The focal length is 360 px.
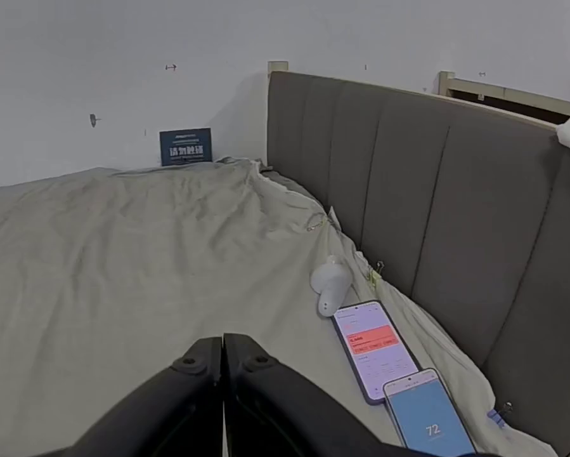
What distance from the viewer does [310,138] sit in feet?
2.650

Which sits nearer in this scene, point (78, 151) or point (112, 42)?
point (112, 42)

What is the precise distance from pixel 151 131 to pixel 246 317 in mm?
840

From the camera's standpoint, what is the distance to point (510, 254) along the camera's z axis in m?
0.346

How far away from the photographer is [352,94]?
62.4 cm

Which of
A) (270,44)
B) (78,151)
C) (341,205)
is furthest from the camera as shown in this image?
(270,44)

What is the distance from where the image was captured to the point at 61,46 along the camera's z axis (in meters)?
0.872

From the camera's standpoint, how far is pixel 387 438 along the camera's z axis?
1.142 ft

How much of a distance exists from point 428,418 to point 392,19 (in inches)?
53.70

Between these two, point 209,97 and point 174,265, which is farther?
point 209,97

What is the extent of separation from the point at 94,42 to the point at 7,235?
0.665m

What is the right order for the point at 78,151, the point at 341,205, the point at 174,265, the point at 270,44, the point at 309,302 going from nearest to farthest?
the point at 309,302, the point at 174,265, the point at 341,205, the point at 78,151, the point at 270,44

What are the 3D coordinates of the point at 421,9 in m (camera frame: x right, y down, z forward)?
(0.603, -0.871, 1.251)

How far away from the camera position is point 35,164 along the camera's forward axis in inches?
39.18

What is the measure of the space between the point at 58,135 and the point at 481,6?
1890 millimetres

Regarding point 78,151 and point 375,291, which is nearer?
point 375,291

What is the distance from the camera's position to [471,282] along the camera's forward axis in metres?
0.403

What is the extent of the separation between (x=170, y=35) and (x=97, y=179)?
0.515m

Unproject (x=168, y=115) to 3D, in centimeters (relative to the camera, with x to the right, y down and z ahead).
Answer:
(-37.9, -37.1, 110.1)

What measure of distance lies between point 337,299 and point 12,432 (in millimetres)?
452

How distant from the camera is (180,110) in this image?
1.107 metres

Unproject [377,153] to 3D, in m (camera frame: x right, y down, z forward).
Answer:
(0.153, -0.118, 0.568)

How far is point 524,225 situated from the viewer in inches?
12.83
